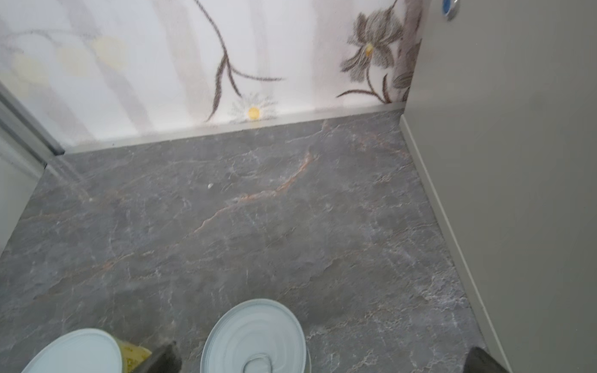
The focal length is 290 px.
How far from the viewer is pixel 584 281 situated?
0.150 metres

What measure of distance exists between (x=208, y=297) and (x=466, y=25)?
1.113ft

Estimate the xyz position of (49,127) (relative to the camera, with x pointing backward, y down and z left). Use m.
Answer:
(-0.452, -0.080, 0.363)

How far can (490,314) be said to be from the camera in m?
0.239

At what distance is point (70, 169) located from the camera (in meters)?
0.418

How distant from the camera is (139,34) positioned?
378mm

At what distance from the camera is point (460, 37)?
0.252 m

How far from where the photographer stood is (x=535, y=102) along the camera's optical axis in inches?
6.89

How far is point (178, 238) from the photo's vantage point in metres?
0.338

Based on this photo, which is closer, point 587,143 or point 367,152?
point 587,143

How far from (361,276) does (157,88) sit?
370 millimetres

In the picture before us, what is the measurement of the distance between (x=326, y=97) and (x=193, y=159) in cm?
22.7

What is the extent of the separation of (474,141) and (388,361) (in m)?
0.197

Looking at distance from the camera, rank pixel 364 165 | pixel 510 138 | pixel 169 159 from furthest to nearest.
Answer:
pixel 169 159, pixel 364 165, pixel 510 138

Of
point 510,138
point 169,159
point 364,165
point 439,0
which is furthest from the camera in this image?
point 169,159

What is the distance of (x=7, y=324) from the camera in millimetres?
299

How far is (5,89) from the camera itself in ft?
1.313

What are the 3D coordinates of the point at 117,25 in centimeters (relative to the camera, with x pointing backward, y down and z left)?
(-36.8, -18.2, 21.7)

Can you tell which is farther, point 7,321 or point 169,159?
point 169,159

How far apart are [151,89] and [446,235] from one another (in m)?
0.432

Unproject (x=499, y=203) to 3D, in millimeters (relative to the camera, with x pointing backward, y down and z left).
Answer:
(-218, 13, -161)

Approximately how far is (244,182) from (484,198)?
27.1 centimetres

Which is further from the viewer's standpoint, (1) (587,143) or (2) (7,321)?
(2) (7,321)
